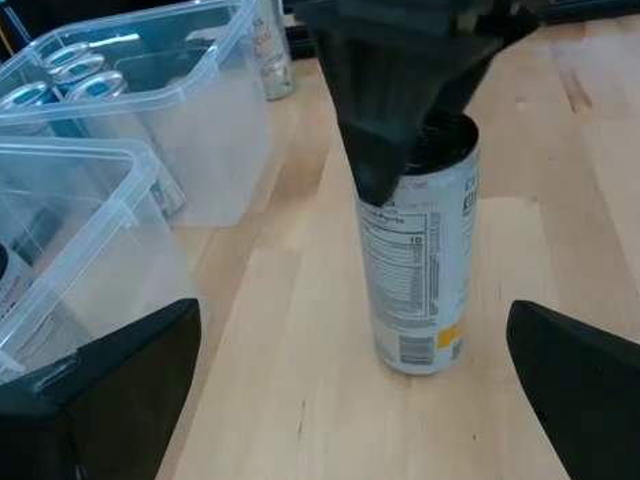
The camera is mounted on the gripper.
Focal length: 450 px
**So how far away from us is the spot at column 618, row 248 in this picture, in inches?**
About 12.6 in.

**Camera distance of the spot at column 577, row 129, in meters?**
About 0.417 m.

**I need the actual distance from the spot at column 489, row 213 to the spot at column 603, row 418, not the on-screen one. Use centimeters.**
About 30.8 cm.

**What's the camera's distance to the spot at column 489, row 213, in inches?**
About 14.4 in.

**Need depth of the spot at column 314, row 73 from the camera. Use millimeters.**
About 595 mm.

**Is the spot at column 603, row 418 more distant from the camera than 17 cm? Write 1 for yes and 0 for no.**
0

